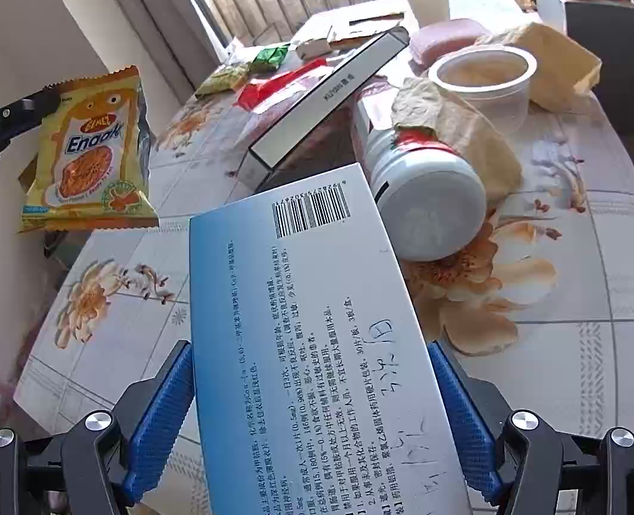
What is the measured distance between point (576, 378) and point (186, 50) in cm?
147.8

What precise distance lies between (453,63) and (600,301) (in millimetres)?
239

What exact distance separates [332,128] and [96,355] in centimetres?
34.7

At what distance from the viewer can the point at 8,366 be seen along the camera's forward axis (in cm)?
104.9

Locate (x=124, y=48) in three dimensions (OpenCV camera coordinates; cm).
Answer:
(-68.6, -74.9, 102.0)

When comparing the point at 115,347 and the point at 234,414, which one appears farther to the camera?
the point at 115,347

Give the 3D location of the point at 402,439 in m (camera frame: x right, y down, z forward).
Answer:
(0.022, 0.047, 0.084)

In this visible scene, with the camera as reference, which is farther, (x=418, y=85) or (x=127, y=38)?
(x=127, y=38)

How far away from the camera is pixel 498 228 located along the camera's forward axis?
0.238 metres

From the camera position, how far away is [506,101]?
0.245 metres

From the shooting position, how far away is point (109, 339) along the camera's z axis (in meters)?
0.324

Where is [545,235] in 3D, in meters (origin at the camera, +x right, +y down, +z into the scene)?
(0.159, -0.015, 0.219)

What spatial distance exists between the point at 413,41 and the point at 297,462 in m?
0.478

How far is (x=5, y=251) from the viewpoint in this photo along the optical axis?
1.065 metres

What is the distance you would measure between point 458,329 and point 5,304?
5.230 feet

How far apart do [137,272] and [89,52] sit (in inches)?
40.98

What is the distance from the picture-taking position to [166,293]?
0.332 metres

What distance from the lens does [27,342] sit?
1.155 metres

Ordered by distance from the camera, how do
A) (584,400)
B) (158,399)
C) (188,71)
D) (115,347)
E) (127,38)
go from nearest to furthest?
(158,399), (584,400), (115,347), (127,38), (188,71)

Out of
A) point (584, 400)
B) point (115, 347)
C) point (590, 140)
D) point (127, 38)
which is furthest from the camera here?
point (127, 38)

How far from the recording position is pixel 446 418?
0.085 metres

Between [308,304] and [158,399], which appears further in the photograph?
[308,304]

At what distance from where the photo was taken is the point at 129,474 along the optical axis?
0.060 meters
